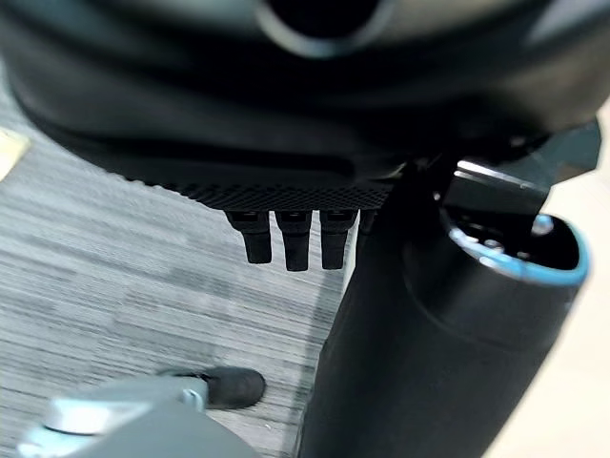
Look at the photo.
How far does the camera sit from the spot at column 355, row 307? 88mm
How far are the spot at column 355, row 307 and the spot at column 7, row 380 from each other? 679mm
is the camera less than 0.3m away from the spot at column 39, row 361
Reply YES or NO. NO
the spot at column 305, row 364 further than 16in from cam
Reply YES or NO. YES
